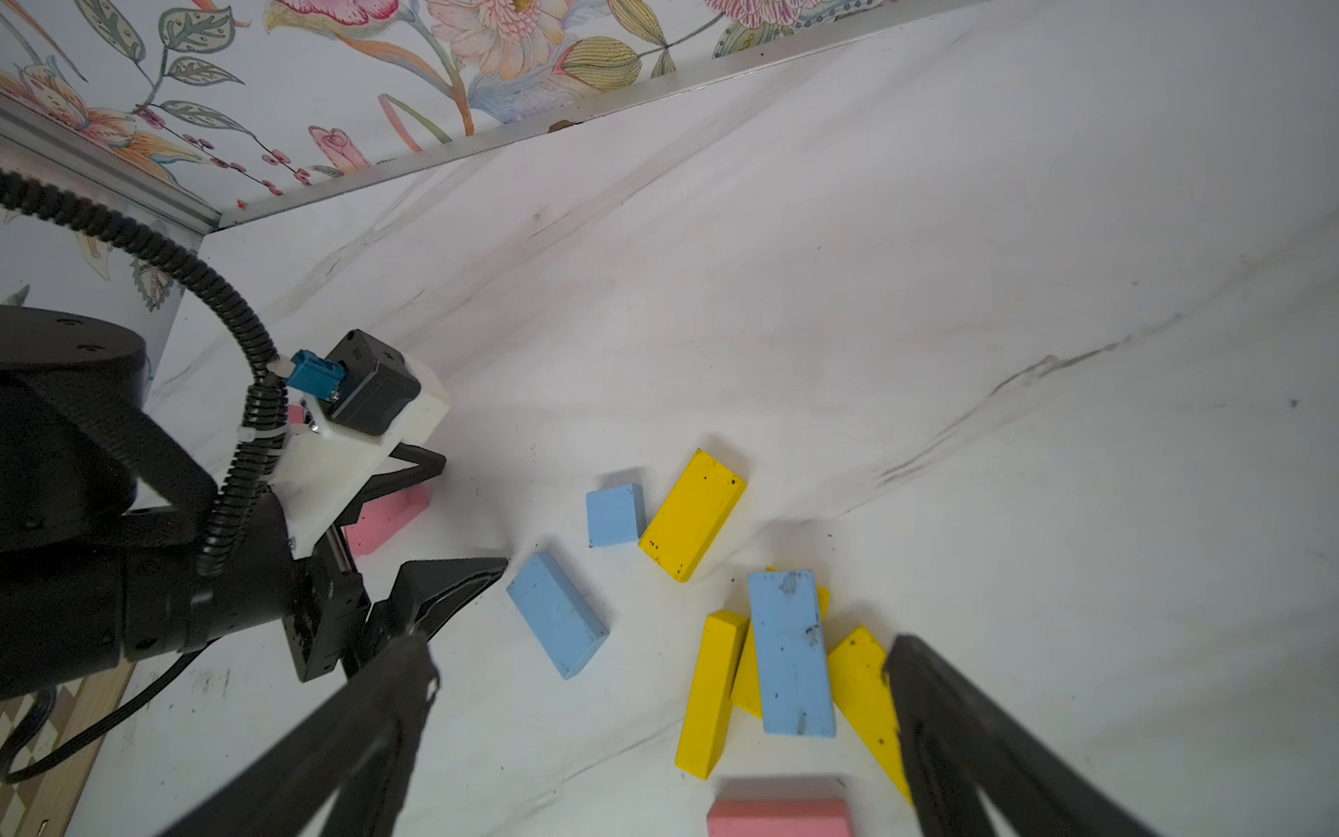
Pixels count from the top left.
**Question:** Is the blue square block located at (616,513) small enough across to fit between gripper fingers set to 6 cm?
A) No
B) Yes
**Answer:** B

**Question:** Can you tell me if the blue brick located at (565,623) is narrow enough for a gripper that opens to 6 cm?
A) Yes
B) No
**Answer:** A

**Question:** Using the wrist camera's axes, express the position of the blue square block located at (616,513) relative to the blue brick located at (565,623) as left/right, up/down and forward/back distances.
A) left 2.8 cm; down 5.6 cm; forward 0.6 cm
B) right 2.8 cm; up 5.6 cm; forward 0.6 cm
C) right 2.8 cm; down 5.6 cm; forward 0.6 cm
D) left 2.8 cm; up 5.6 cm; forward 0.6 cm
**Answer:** B

